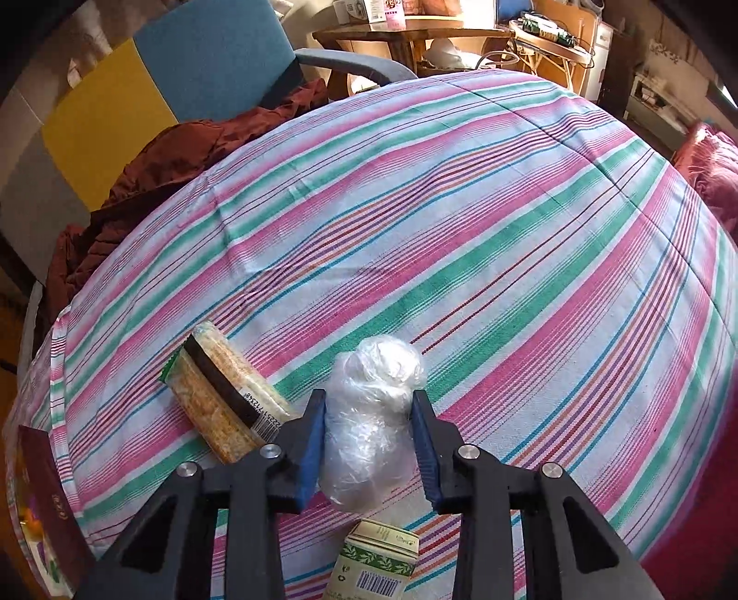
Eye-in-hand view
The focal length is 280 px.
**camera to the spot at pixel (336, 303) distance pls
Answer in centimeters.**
Depth: 16.4 cm.

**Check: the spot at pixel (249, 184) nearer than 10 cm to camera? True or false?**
false

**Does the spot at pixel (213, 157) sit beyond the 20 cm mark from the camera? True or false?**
true

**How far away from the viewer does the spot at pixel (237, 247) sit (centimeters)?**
The camera is 19.7 cm from the spot at pixel (237, 247).

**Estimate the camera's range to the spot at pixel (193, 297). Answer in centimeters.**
Somewhere near 18.8 cm.

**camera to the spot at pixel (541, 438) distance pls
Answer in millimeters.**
114 mm.

